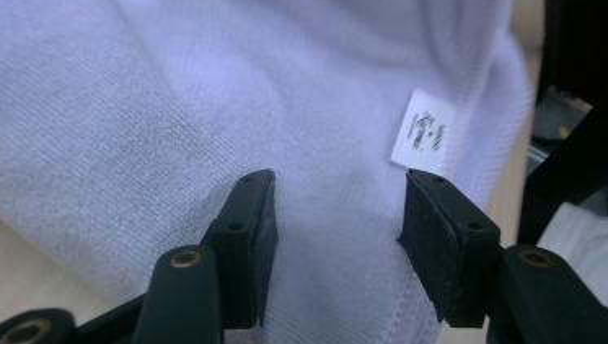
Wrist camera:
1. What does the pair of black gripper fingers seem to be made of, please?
They seem to be made of black plastic.
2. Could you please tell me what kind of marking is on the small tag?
The tag has dark lettering printed on it.
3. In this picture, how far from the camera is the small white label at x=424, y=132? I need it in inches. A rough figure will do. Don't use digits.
seven inches
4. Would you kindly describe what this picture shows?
A pale lavender cloth with a small white label lies on a light surface, with two black gripper fingers in front of it.
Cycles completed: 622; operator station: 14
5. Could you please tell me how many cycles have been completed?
622 cycles have been completed.
